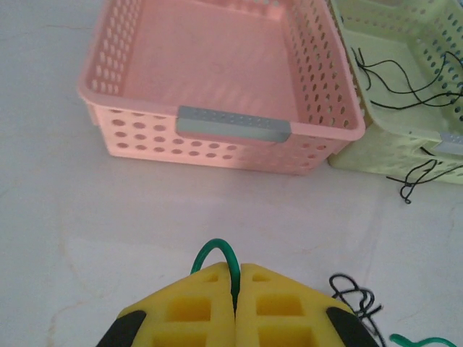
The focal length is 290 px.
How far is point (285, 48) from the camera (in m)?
0.382
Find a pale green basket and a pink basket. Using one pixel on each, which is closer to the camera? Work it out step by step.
Pale green basket: pixel (409, 32), depth ≈ 44.2 cm
Pink basket: pixel (226, 83), depth ≈ 32.4 cm
Depths: 32.4 < 44.2
Closer: pink basket
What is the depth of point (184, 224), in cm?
23.5
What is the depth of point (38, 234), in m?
0.207
